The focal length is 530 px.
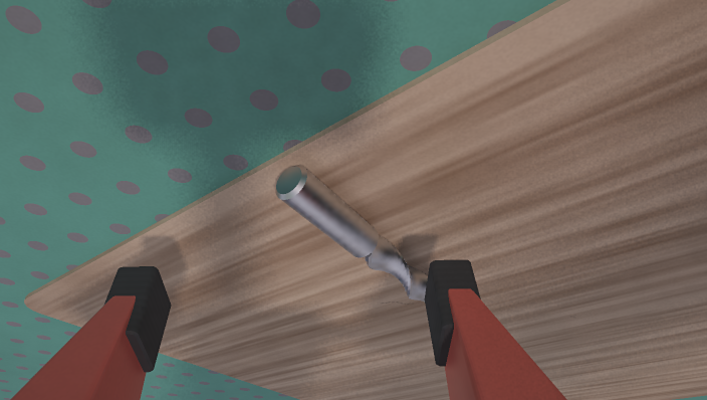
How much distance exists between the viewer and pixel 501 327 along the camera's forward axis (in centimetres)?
10.2

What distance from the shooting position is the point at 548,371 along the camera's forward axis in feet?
0.77

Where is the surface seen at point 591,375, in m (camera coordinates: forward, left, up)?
(0.238, -0.106, -0.078)

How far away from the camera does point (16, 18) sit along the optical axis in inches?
3.53

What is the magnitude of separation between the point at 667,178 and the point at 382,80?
71 mm

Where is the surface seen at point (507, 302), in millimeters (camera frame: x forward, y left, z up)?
(177, -51, -34)

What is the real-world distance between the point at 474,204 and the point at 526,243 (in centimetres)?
2.5

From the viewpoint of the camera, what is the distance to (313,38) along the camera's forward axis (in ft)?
0.30

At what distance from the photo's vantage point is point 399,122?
0.11 m

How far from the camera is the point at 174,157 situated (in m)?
0.12

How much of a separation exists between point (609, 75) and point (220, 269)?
0.12m

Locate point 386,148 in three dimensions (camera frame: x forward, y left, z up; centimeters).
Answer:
(11.4, -0.7, 1.1)

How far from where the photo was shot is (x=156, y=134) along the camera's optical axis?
0.11 metres

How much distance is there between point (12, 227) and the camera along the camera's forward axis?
0.15 m

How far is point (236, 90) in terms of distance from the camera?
103mm
